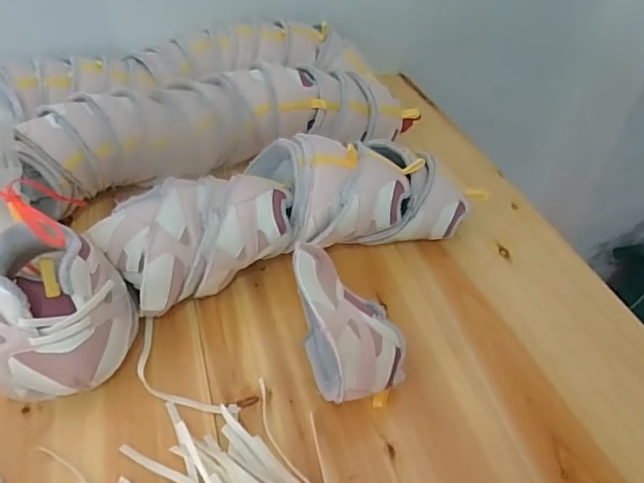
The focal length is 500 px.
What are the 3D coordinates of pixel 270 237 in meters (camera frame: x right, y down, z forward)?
(-0.046, -0.003, 0.453)

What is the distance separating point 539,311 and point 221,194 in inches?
12.44

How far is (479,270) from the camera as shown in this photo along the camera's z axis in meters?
0.507

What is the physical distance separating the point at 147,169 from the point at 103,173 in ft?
0.149

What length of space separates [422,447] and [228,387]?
16.3cm

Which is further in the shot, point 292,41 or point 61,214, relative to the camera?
point 292,41

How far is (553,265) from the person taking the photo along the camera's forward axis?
51.8 cm

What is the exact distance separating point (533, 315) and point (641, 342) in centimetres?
9.1

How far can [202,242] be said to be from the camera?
437 mm

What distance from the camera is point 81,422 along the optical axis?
0.404 metres

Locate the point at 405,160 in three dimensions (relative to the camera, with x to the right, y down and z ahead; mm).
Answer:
(85, -82, 511)

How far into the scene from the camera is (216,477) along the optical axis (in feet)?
1.175

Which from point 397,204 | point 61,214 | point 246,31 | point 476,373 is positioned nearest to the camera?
point 476,373

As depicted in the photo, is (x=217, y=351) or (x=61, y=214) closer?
(x=217, y=351)

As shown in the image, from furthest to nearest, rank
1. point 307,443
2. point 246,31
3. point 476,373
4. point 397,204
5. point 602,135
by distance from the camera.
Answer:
point 602,135 → point 246,31 → point 397,204 → point 476,373 → point 307,443

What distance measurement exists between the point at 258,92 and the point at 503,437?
42.8cm

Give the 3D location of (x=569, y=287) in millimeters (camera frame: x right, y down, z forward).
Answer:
(245, 46, 498)

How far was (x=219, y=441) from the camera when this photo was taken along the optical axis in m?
0.389

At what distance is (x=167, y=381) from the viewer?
0.426 meters

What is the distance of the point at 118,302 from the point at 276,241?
0.144 m

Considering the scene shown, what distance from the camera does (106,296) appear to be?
408 millimetres

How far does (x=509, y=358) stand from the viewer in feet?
1.439

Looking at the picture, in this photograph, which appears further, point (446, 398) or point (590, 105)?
point (590, 105)
